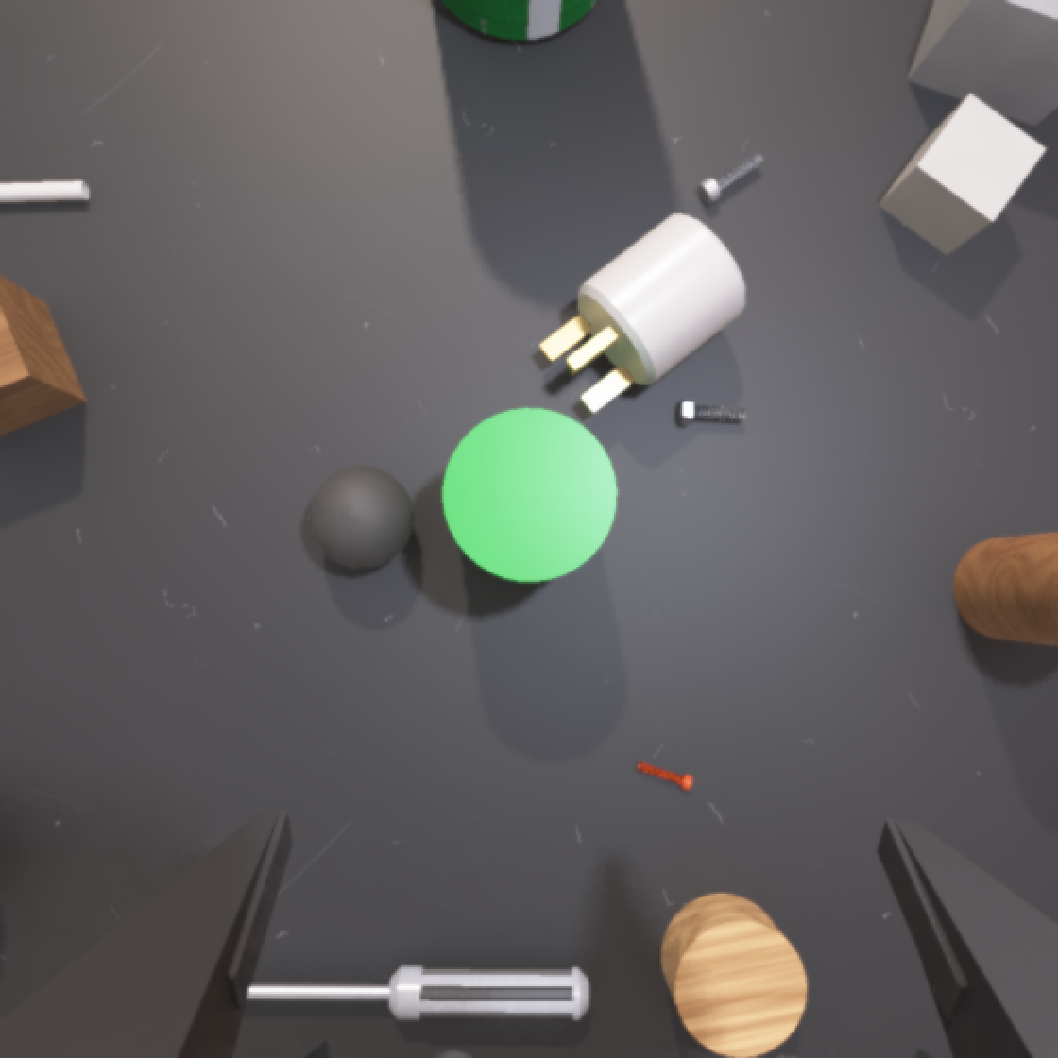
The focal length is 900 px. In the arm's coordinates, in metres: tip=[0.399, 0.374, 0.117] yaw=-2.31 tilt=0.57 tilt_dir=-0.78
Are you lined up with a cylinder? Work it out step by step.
Cylinder: at (529, 495)
Where the gripper would land: (543, 703)
Error right in the image ~ -0.008 m
Error up in the image ~ 0.063 m
Image right, in the arm's axes = (cos(yaw), sin(yaw)) = (cos(-2.31), sin(-2.31)) = (-0.674, -0.739)
Image up, in the arm's axes = (-sin(yaw), cos(yaw)) = (0.739, -0.674)
Move = error right * image right + error up * image up = -0.008 * (-0.674, -0.739) + 0.063 * (0.739, -0.674) = (0.052, -0.037) m
Goal = tip + move = (0.399, 0.374) + (0.052, -0.037) = (0.451, 0.337) m
Distance to move = sqrt(0.052**2 + (-0.037)**2) = 0.064 m
Lined up (within 0.02 m)? 0.064 >= 0.02, so no
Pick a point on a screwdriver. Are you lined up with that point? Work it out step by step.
Screwdriver: at (458, 992)
Where the gripper would land: (543, 703)
Error right in the image ~ -0.027 m
Error up in the image ~ -0.087 m
Image right, in the arm's axes = (cos(yaw), sin(yaw)) = (cos(-2.31), sin(-2.31)) = (-0.674, -0.739)
Image up, in the arm's axes = (-sin(yaw), cos(yaw)) = (0.739, -0.674)
Move = error right * image right + error up * image up = -0.027 * (-0.674, -0.739) + (-0.087) * (0.739, -0.674) = (-0.046, 0.079) m
Goal = tip + move = (0.399, 0.374) + (-0.046, 0.079) = (0.353, 0.453) m
Distance to move = sqrt((-0.046)**2 + 0.079**2) = 0.091 m
Lined up (within 0.02 m)? 0.091 >= 0.02, so no
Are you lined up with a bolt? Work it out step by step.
Bolt: at (665, 775)
Where the gripper would land: (543, 703)
Error right in the image ~ 0.040 m
Error up in the image ~ -0.023 m
Image right, in the arm's axes = (cos(yaw), sin(yaw)) = (cos(-2.31), sin(-2.31)) = (-0.674, -0.739)
Image up, in the arm's axes = (-sin(yaw), cos(yaw)) = (0.739, -0.674)
Move = error right * image right + error up * image up = 0.040 * (-0.674, -0.739) + (-0.023) * (0.739, -0.674) = (-0.044, -0.014) m
Goal = tip + move = (0.399, 0.374) + (-0.044, -0.014) = (0.355, 0.360) m
Distance to move = sqrt((-0.044)**2 + (-0.014)**2) = 0.046 m
Lined up (within 0.02 m)? 0.046 >= 0.02, so no
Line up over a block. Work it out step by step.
Block: at (962, 176)
Where the gripper would land: (543, 703)
Error right in the image ~ 0.130 m
Error up in the image ~ 0.172 m
Image right, in the arm's axes = (cos(yaw), sin(yaw)) = (cos(-2.31), sin(-2.31)) = (-0.674, -0.739)
Image up, in the arm's axes = (-sin(yaw), cos(yaw)) = (0.739, -0.674)
Move = error right * image right + error up * image up = 0.130 * (-0.674, -0.739) + 0.172 * (0.739, -0.674) = (0.039, -0.212) m
Goal = tip + move = (0.399, 0.374) + (0.039, -0.212) = (0.438, 0.162) m
Distance to move = sqrt(0.039**2 + (-0.212)**2) = 0.216 m
Already lined up (within 0.02 m)? 0.216 >= 0.02, so no
